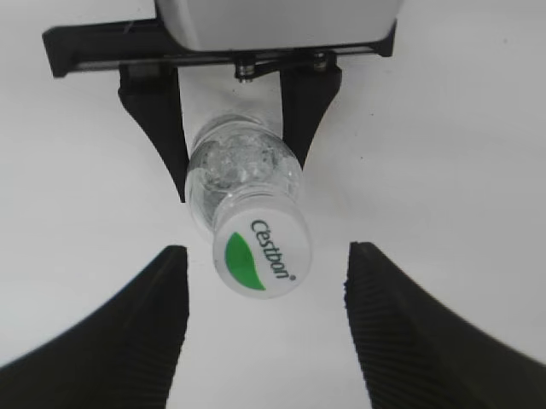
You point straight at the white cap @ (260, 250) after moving 0.3 cm left and 0.3 cm up.
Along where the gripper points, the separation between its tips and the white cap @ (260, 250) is 0.9 cm.
